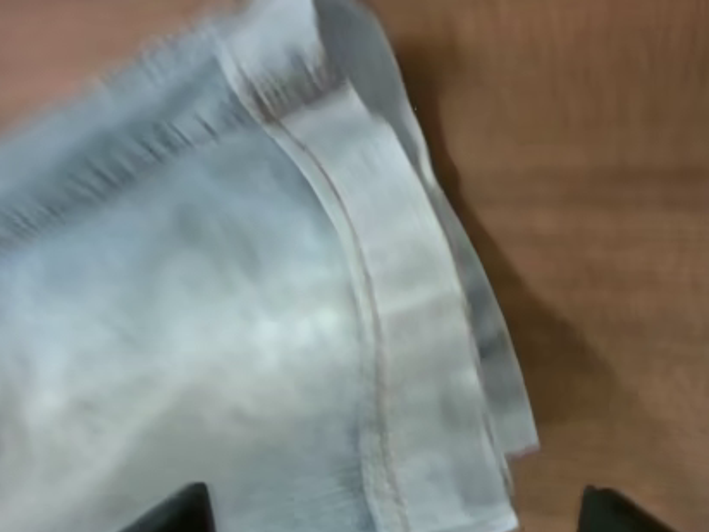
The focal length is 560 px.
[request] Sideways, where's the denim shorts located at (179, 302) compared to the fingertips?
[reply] Maybe 9.1 centimetres left.
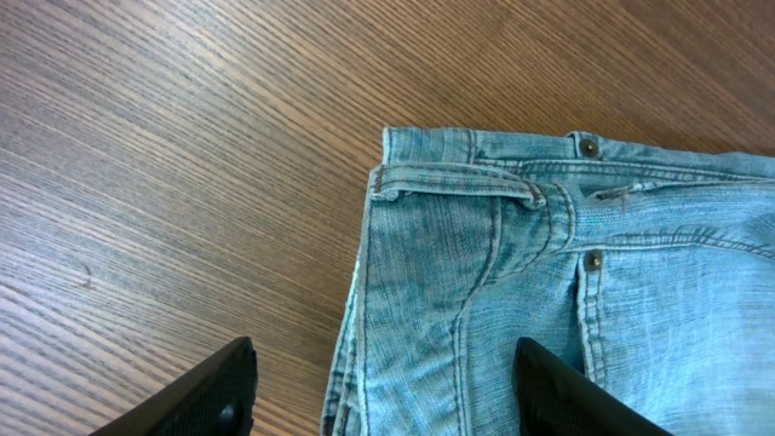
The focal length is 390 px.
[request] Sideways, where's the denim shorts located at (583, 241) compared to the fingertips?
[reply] Maybe 9.5 centimetres right.
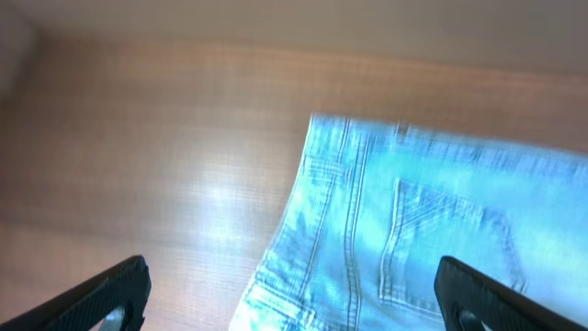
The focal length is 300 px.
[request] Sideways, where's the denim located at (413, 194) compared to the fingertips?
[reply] Maybe 12.2 centimetres right.
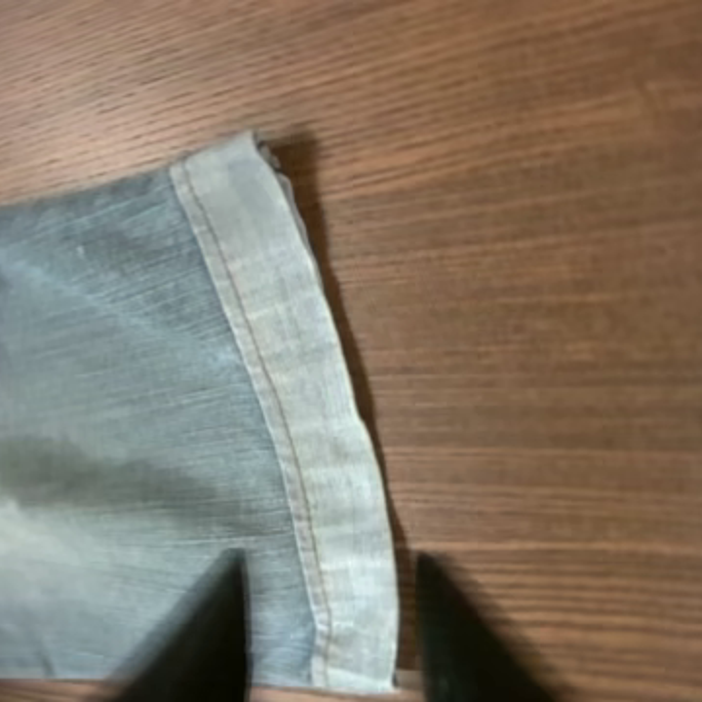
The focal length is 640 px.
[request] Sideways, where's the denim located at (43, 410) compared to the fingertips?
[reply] Maybe 12.9 centimetres left.
